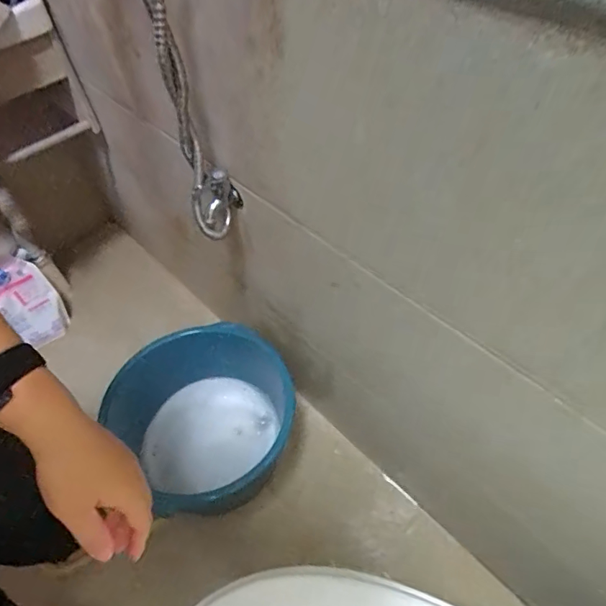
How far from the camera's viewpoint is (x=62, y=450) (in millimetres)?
332

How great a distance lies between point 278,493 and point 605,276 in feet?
2.653

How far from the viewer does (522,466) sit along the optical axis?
59.8cm

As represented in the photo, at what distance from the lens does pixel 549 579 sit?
2.321ft

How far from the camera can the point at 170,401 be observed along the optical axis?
984mm

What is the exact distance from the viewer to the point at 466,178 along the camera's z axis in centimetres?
37.4

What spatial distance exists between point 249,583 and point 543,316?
0.444 metres

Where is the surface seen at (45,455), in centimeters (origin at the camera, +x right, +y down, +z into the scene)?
(-20.0, 11.9, 32.8)

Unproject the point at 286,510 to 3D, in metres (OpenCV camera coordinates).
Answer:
(-0.037, 0.450, 0.916)

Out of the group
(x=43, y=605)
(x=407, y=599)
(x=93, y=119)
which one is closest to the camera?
(x=407, y=599)

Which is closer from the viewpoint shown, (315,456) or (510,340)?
(510,340)

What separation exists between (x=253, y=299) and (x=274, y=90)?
1.535 feet

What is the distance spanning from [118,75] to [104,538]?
28.08 inches

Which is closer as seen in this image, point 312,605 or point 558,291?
point 558,291

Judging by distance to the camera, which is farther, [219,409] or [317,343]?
[219,409]

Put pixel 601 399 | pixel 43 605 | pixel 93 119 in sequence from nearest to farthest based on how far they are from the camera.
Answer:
pixel 601 399 < pixel 43 605 < pixel 93 119

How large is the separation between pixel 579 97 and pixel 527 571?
821mm

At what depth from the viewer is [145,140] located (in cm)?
85.7

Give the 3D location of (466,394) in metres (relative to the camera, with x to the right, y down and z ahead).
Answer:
(0.234, 0.130, 0.606)

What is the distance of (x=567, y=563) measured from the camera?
62.8 centimetres

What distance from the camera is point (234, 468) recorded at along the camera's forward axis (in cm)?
91.0

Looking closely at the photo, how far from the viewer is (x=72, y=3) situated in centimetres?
68.7

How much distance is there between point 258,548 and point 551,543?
1.793 ft
